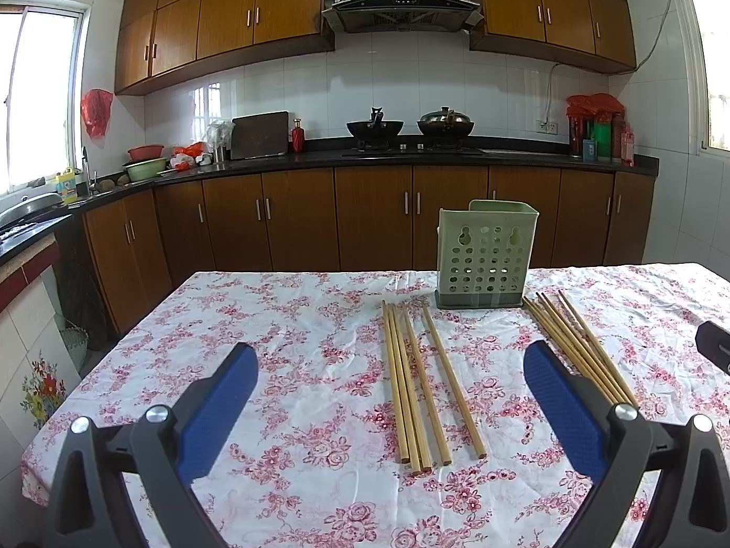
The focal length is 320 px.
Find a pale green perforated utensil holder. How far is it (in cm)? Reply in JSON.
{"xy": [486, 242], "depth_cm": 41.6}
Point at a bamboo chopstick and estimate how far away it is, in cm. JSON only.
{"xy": [442, 353], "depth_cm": 35.3}
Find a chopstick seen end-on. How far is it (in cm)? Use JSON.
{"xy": [389, 348], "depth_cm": 36.5}
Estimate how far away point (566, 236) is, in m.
1.640
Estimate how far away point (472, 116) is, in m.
1.953
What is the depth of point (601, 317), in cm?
41.0
